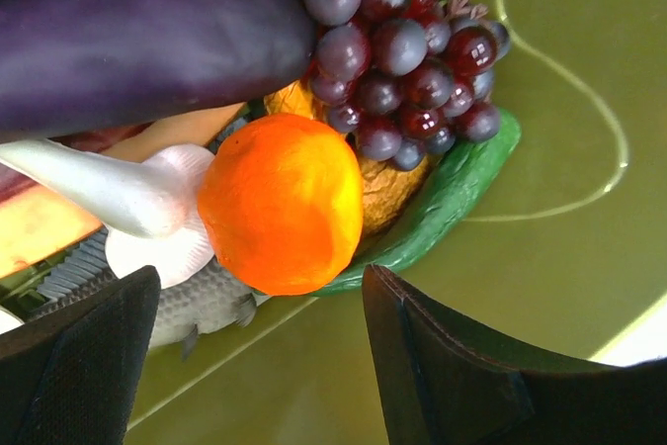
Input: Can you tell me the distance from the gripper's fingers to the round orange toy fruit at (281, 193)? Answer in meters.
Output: 0.029
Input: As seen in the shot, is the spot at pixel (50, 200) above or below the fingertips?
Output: above
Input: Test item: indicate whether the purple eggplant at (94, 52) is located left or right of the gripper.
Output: left
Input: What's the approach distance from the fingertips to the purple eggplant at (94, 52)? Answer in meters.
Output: 0.042
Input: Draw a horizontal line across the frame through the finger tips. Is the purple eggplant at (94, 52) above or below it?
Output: above
